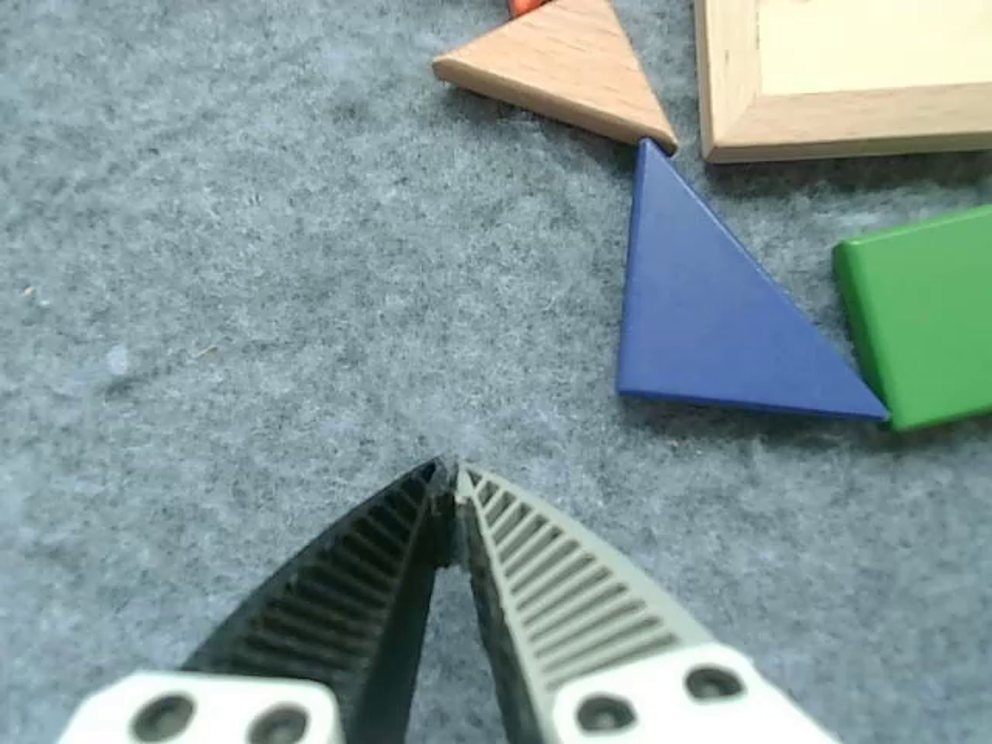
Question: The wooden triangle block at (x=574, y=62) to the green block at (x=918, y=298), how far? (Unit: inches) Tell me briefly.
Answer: My estimate is 2.9 inches.

